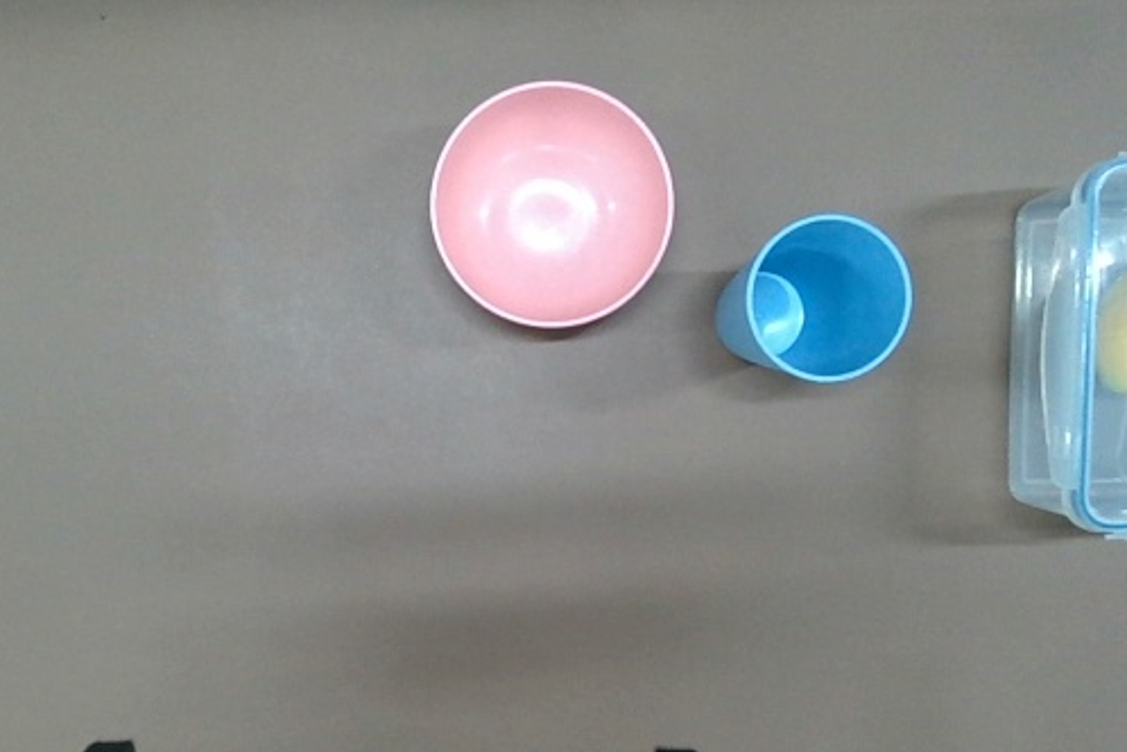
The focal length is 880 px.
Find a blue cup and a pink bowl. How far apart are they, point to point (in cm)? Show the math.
Blue cup: at (820, 309), depth: about 51.3 cm
Pink bowl: at (553, 204), depth: about 52.4 cm
Gap across the image: about 16.9 cm
Depth gap = 52.4 - 51.3 = 1.1 cm
Straight-line distance = sqrt(gap across the image^2 + depth gap^2) = sqrt(16.9^2 + 1.1^2) = 16.9 cm
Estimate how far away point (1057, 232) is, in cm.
48.6
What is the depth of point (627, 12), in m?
0.527
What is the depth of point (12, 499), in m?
0.550
